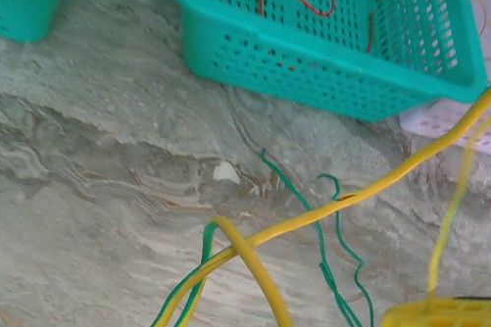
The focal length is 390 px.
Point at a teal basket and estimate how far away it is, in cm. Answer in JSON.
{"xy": [290, 54], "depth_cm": 26.1}
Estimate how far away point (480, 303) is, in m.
0.177
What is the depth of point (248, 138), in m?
0.325
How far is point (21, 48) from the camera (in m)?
0.269
